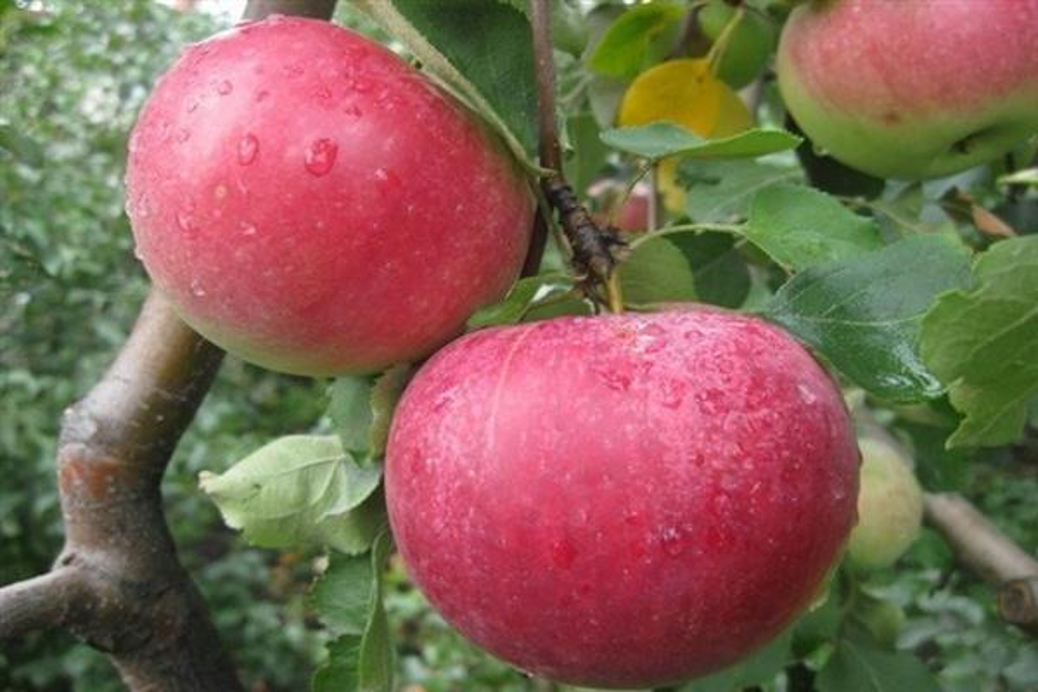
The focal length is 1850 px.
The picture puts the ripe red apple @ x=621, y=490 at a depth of 35 cm.
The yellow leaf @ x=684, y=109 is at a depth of 53 cm.
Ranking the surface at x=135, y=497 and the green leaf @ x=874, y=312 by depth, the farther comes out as the surface at x=135, y=497.
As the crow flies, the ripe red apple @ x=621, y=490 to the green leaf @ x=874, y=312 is 7 cm.
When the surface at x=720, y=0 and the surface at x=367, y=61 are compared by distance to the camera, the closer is the surface at x=367, y=61.
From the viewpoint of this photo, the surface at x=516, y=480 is 35 cm away.
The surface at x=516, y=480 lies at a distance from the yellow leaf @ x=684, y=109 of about 21 cm.
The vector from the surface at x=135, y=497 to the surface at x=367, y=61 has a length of 16 cm.
